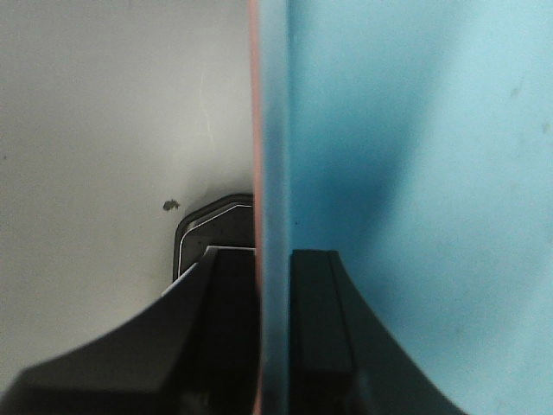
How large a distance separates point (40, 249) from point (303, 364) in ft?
3.271

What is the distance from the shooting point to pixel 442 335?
0.195 m

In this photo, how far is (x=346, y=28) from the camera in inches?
6.77

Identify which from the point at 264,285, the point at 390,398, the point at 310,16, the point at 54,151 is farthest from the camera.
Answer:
the point at 54,151

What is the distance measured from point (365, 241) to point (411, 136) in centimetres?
5.0

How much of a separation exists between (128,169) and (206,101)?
0.722 feet

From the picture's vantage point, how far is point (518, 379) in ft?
0.656

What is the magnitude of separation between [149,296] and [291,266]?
3.039 ft

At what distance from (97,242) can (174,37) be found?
48.2cm

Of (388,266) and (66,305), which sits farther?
(66,305)

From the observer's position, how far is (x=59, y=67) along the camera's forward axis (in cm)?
86.9

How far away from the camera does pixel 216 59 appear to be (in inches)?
37.58

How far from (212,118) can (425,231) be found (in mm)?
791

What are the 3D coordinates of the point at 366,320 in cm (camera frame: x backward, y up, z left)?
(-8.8, -2.7, -2.0)

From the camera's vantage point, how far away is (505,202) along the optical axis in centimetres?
18.5

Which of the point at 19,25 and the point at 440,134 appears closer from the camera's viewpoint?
the point at 440,134

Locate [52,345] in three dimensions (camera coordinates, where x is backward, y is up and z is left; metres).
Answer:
(-0.932, -0.342, 0.471)

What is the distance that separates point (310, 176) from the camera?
18.3cm

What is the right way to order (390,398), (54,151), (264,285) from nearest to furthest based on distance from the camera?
(390,398)
(264,285)
(54,151)

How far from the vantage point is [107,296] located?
938 mm

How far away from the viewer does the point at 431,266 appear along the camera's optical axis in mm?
190

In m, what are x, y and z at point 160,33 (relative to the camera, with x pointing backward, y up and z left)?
(-0.938, 0.339, 0.238)
